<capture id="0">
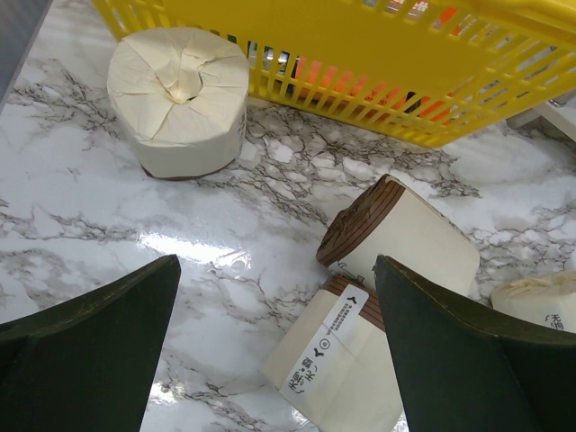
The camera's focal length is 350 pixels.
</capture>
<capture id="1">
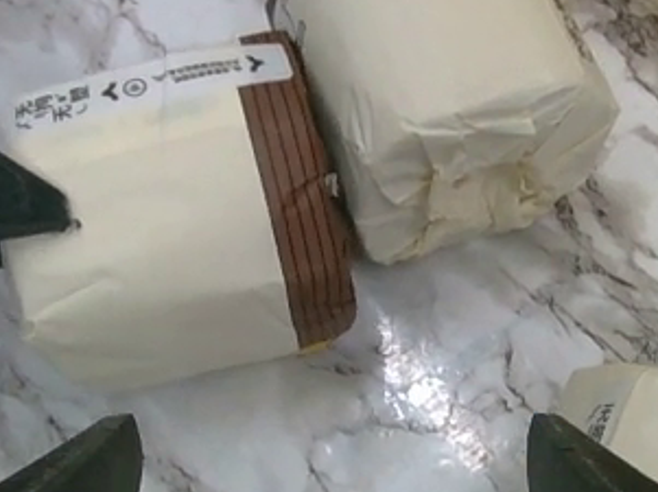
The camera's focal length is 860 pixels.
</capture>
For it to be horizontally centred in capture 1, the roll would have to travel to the right.
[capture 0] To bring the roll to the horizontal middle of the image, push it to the right.
